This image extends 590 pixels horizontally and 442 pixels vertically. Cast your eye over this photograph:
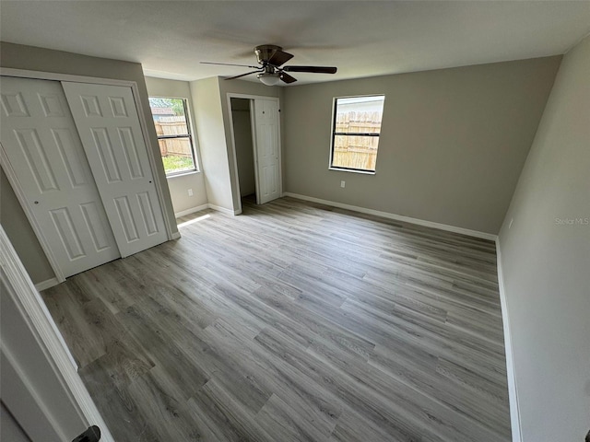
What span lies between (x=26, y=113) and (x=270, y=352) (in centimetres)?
308

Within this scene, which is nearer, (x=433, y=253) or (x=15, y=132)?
(x=15, y=132)

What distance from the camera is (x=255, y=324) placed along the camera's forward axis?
204 centimetres

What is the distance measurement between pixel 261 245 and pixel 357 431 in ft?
7.66

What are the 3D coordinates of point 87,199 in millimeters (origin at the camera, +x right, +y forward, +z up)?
(-2370, 2666, 247)

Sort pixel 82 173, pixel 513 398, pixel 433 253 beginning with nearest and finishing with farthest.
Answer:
pixel 513 398
pixel 82 173
pixel 433 253

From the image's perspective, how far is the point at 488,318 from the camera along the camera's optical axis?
209cm

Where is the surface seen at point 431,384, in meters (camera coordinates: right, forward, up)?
(0.92, 1.58, -1.10)

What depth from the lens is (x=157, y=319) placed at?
2086 mm

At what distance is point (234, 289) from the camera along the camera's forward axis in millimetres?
2463

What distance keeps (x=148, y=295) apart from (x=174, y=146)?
9.00 feet

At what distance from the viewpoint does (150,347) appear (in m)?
1.83

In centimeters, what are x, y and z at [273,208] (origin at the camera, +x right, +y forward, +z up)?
(-44, 477, 25)

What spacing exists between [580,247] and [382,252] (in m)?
2.03

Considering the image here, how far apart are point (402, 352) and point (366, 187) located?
10.1 ft

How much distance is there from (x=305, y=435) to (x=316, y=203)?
13.2 feet

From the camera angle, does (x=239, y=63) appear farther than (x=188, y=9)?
Yes

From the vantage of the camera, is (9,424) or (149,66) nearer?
(9,424)

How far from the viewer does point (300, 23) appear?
1.74 metres

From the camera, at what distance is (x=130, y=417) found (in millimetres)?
1415

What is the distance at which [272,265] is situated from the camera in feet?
9.39

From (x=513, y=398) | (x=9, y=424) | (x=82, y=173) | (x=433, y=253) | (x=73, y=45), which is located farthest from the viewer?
(x=433, y=253)

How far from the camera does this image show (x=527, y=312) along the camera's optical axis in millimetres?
1604
